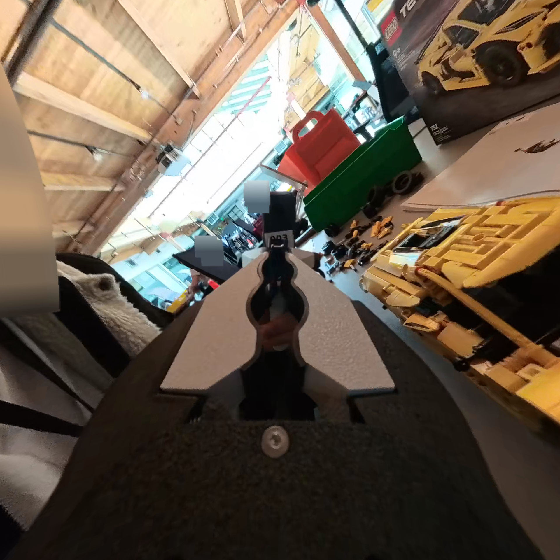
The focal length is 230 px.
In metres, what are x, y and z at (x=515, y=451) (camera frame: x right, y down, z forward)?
(0.117, 0.085, 0.117)

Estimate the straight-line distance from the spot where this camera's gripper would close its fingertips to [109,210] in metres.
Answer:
6.055

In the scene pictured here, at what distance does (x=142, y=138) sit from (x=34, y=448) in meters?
5.189

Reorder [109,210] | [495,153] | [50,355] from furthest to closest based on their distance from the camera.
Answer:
[109,210] → [495,153] → [50,355]

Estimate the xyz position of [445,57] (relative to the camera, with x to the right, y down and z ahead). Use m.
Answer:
(0.277, -0.371, 0.392)

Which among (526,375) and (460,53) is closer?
(526,375)

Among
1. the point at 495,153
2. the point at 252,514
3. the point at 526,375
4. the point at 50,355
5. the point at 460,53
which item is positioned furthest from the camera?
the point at 460,53

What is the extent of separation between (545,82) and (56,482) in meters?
0.706

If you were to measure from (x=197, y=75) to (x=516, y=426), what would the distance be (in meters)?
5.798

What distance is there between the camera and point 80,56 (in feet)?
8.606

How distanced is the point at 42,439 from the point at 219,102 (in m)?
5.546

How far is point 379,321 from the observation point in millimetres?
85

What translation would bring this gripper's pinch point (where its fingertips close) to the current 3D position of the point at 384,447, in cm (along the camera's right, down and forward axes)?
(2.2, 5.0, -10.4)

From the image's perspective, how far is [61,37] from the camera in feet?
7.741

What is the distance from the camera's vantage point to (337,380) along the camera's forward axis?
0.065m

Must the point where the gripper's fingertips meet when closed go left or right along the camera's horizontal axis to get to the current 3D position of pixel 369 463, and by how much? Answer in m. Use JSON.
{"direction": "right", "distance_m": 0.018}

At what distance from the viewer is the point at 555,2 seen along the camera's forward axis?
0.883ft

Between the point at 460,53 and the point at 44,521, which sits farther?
the point at 460,53

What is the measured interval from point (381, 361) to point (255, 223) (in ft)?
11.360

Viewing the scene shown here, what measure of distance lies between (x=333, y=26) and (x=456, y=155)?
614.6 centimetres

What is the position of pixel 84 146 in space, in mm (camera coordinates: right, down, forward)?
(-2958, -2011, 3549)

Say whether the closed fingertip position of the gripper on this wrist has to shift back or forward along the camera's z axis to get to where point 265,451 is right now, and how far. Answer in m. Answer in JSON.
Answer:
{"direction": "back", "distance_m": 0.103}

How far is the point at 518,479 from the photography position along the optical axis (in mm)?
110

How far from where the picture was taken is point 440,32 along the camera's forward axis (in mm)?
375

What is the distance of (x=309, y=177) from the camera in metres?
1.104

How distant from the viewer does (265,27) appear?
13.736ft

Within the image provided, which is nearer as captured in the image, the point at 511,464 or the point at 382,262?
the point at 511,464
